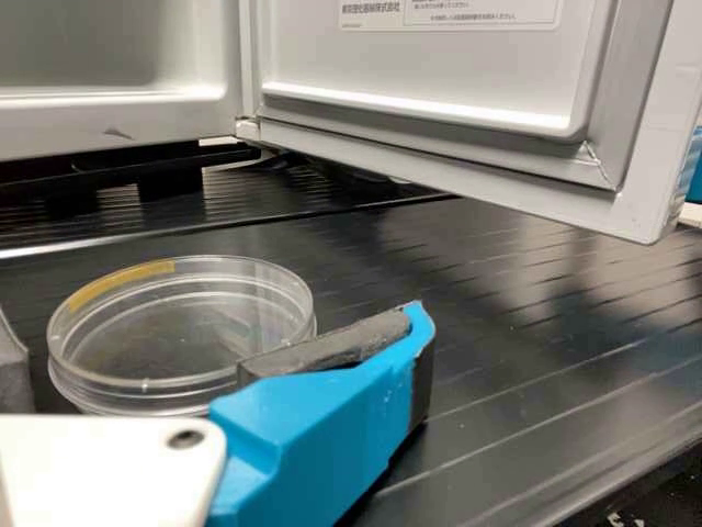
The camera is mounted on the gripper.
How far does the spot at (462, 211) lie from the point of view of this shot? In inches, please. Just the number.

15.0

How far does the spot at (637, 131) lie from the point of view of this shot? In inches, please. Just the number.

8.0

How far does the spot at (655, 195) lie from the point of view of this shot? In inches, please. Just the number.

8.1

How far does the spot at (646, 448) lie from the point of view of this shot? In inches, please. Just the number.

6.2

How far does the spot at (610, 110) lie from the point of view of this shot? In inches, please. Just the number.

8.3

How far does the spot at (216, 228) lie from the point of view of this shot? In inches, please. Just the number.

13.4

